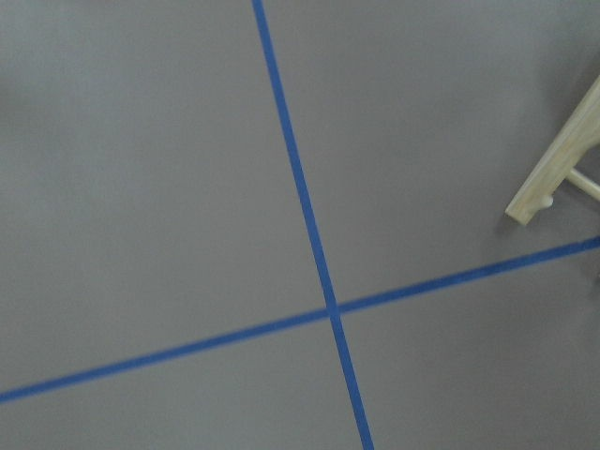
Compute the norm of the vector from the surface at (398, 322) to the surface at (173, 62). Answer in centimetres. About 34.9 centimeters.
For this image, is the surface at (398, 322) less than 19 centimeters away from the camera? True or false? False.
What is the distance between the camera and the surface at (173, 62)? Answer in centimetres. About 45.4 centimeters.
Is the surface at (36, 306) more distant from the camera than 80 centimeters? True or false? False.
